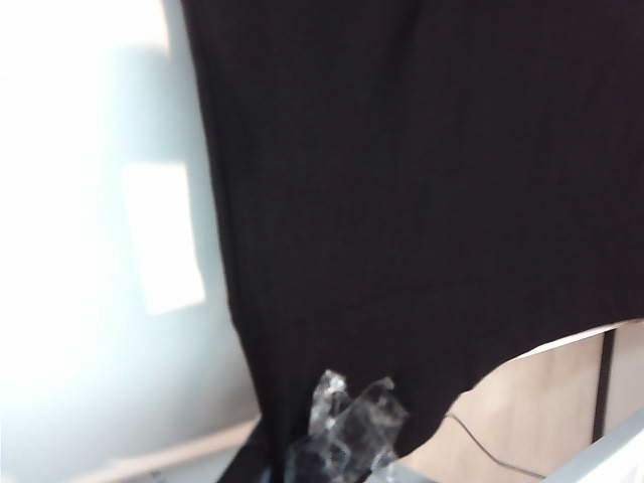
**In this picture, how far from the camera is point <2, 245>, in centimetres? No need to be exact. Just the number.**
11

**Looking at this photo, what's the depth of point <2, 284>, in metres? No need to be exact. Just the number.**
0.11

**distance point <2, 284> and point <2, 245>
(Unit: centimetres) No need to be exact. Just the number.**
1

